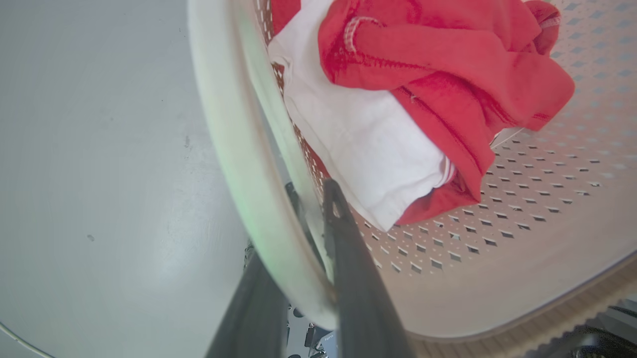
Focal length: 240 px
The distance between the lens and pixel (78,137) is 39.6 centimetres.
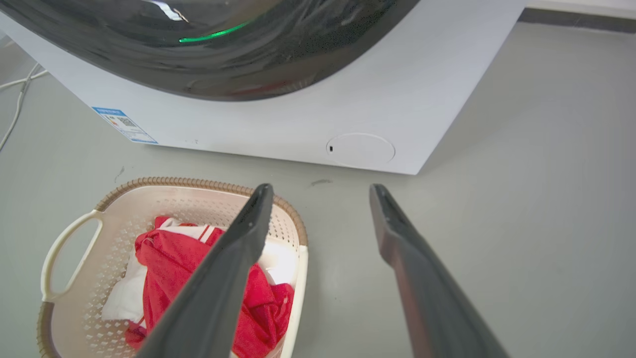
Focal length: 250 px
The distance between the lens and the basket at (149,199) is 37.5 centimetres.
